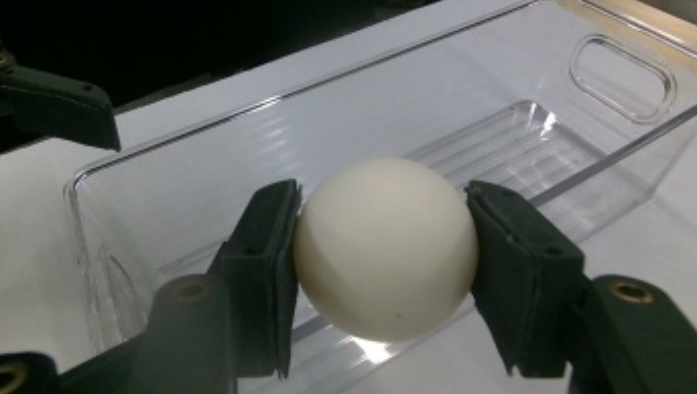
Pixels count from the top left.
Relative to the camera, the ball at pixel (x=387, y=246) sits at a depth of 0.084 m.
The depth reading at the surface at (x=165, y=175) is 0.182 m.
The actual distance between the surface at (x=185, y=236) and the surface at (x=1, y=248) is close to 0.110 m.
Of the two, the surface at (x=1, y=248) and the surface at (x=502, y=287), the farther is the surface at (x=1, y=248).
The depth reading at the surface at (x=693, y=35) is 0.365 m.
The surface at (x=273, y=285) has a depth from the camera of 0.075 m.
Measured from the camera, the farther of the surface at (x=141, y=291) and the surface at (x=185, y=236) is the surface at (x=185, y=236).
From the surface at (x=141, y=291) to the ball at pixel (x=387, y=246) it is 0.143 m.
